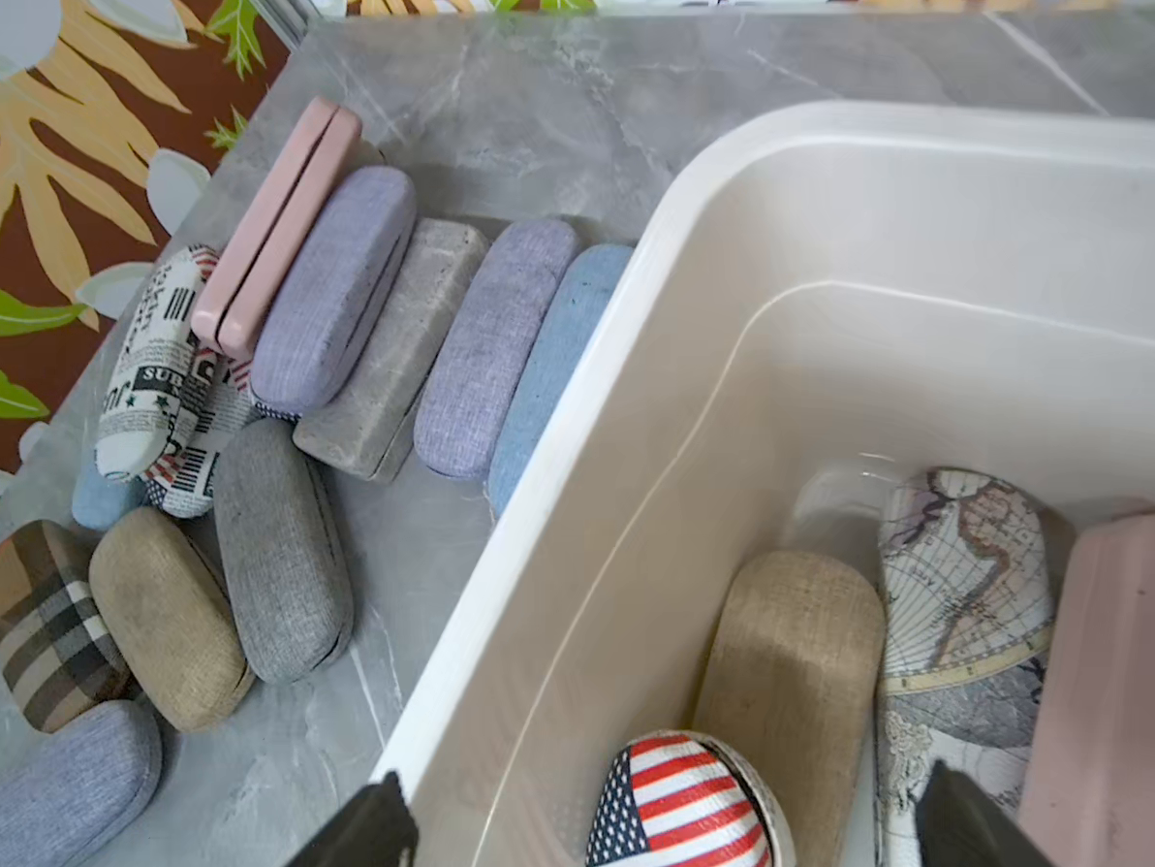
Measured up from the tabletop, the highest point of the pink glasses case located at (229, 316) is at 0.09m.
